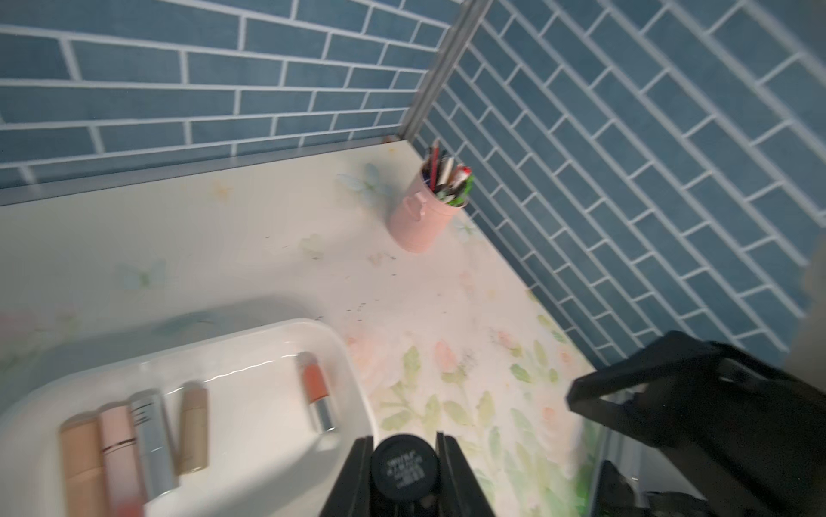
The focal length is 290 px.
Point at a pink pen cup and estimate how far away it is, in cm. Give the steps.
Pixel: (420, 218)
Endpoints: (400, 201), (439, 233)
Size in pixels = √((439 - 400)² + (233 - 201)²) = 50 px
Real size ≈ 8.1 cm
Depth = focal length · real size / size in pixels = 290 · 8.1 / 50 = 47.0 cm
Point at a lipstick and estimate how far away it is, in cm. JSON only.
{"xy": [311, 375], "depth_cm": 32.6}
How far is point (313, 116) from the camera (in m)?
0.501
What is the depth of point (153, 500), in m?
0.226
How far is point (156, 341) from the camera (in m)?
0.285
